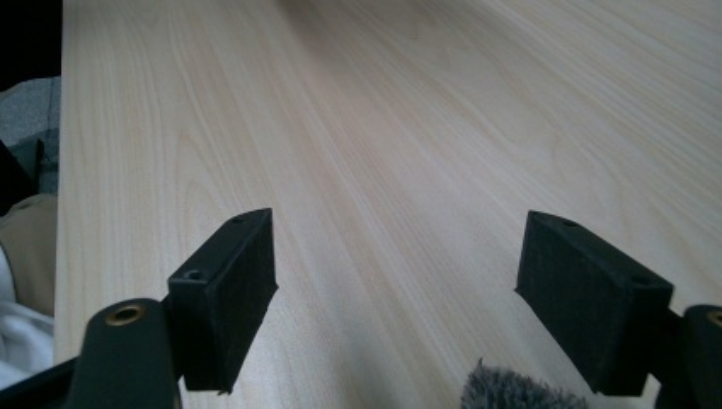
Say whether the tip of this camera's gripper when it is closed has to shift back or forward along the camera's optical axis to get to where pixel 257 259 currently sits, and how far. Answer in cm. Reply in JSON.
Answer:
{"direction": "back", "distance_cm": 2.7}

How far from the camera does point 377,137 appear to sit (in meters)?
0.20

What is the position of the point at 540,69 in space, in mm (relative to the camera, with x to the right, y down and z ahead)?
(112, -84, 229)

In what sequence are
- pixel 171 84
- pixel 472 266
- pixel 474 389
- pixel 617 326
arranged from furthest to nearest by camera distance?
1. pixel 171 84
2. pixel 472 266
3. pixel 474 389
4. pixel 617 326

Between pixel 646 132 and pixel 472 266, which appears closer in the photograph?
pixel 472 266

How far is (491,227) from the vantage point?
16.6 cm

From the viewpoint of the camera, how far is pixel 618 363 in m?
0.07

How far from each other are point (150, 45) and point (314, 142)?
17.5 centimetres

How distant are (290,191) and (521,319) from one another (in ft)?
0.39

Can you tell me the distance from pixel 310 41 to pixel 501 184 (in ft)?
0.56

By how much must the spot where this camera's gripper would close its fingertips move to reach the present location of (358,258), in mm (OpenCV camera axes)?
(-10, 17, 50)

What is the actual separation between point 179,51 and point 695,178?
323mm

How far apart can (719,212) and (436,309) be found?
0.440 feet

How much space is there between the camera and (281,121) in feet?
0.71

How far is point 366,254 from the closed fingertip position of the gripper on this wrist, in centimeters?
5.4

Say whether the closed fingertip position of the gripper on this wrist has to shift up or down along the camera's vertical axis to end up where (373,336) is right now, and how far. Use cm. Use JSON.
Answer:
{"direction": "down", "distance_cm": 4.4}

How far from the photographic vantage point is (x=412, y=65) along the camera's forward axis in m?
0.24

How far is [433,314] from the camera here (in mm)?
146

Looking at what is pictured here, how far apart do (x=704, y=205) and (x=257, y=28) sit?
0.961ft

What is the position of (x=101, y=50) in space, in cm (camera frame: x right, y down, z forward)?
(-19.8, -11.8, 28.1)

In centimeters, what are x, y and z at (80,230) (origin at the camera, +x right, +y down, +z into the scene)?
(-13.9, 1.3, 18.2)

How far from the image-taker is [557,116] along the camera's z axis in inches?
8.01

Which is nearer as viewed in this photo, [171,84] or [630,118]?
[630,118]

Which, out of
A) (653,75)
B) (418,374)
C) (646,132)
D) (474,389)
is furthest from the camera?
(653,75)

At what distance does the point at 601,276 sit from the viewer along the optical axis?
6.9 cm

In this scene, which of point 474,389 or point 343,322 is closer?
point 474,389

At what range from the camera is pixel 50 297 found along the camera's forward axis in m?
0.26
